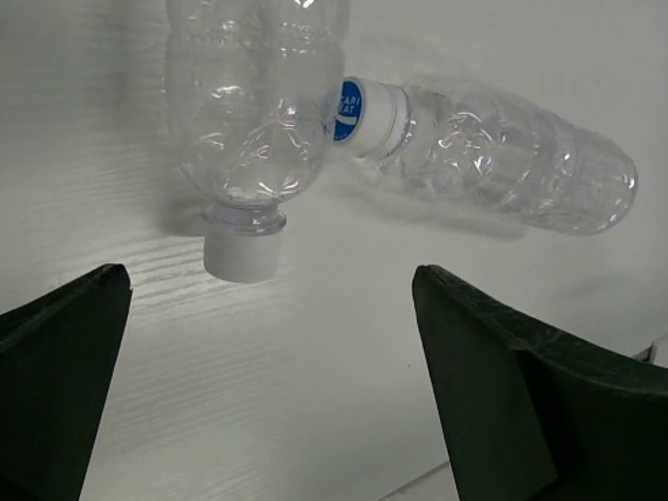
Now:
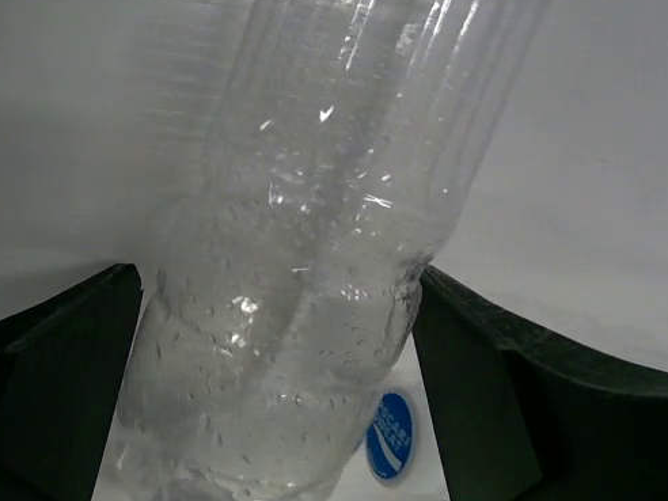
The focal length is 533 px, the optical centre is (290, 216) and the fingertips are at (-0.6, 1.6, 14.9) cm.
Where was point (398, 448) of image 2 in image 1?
[351, 111]
